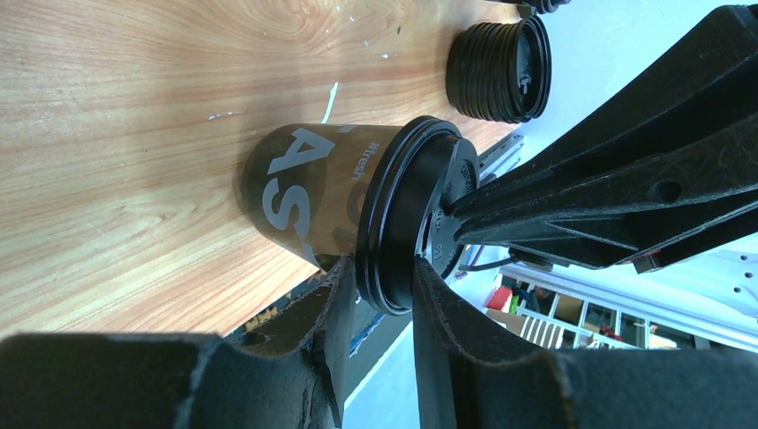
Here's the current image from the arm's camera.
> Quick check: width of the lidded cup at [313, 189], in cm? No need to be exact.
That'd be about 7 cm.
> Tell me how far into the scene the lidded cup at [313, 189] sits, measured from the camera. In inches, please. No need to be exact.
The camera is 6 in from the lidded cup at [313, 189].
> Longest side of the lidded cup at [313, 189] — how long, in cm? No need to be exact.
Estimated 11 cm.
